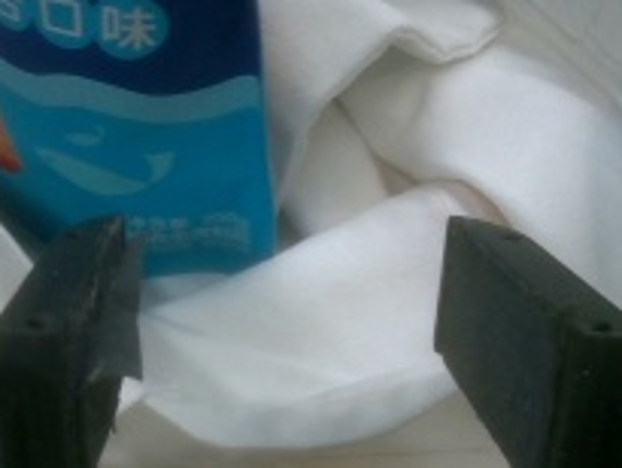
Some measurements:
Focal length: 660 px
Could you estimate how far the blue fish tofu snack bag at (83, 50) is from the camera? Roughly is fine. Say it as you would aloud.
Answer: fourteen centimetres
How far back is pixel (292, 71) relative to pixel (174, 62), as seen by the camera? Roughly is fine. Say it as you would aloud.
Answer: five centimetres
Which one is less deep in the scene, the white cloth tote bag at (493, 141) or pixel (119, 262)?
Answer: pixel (119, 262)
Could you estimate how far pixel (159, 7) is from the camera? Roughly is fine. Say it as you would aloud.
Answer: thirteen centimetres
